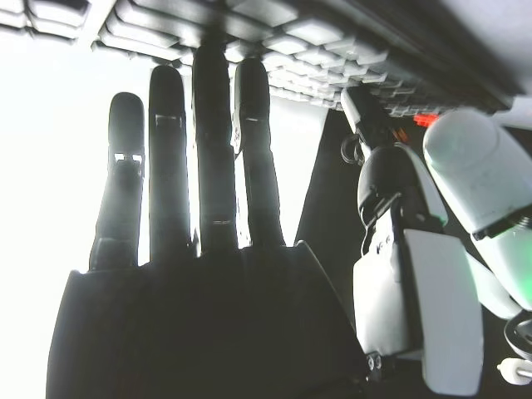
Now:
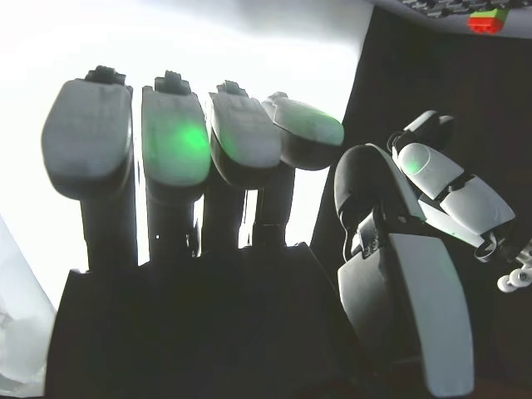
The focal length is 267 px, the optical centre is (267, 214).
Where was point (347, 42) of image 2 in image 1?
[309, 117]
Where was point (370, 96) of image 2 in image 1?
[335, 165]
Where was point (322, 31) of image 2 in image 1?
[282, 108]
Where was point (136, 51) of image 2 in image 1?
[85, 132]
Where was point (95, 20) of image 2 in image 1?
[43, 104]
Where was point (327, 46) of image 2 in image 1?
[288, 121]
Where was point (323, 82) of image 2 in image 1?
[285, 155]
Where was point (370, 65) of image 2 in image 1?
[333, 137]
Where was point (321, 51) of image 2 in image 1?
[281, 126]
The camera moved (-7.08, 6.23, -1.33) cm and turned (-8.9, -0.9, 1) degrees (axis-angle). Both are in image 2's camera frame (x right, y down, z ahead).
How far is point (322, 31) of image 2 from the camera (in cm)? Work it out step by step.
Match in image 1: (282, 108)
Lens distortion: too large to triangulate
Depth by eye ≈ 47.7 cm
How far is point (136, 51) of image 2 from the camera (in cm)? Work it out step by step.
Match in image 1: (85, 132)
Lens distortion: too large to triangulate
Depth by eye ≈ 36.1 cm
